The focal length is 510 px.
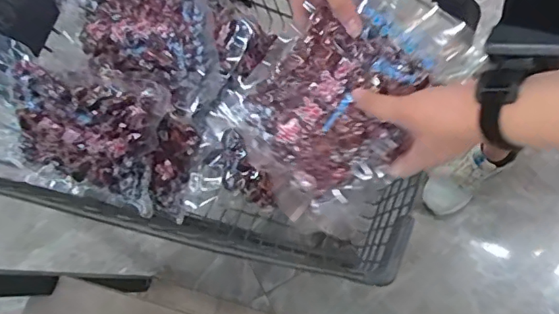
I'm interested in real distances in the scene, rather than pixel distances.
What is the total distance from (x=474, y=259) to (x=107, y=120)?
0.86 meters

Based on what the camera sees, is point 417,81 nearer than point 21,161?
Yes

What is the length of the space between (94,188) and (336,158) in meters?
0.40

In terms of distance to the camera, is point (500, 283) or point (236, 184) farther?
point (500, 283)

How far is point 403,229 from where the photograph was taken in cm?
54.5

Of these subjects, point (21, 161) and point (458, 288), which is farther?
point (458, 288)

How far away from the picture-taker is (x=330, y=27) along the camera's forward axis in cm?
51.9

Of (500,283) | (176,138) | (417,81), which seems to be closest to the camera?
(417,81)

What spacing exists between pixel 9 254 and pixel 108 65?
0.75 m

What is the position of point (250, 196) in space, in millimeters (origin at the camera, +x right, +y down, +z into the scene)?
(-40, 58, 765)

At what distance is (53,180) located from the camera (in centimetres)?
75.2

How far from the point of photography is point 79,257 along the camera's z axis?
1.29 m

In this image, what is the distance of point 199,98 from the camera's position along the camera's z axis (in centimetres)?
77.5

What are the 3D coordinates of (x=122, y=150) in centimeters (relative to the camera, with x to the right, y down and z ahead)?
(-20.0, -0.7, 70.7)

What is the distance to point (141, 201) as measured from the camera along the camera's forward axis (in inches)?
29.41

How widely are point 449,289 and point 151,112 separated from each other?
793 mm

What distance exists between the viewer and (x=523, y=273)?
1140 mm

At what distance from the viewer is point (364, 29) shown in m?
0.50

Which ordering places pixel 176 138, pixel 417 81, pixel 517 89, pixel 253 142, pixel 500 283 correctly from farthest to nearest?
pixel 500 283 > pixel 176 138 > pixel 253 142 > pixel 417 81 > pixel 517 89

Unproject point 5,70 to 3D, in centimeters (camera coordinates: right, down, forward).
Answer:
(-33.1, -10.5, 69.5)

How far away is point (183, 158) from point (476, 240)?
74.6cm

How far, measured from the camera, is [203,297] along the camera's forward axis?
1.16 metres

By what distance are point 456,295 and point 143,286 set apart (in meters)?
0.70
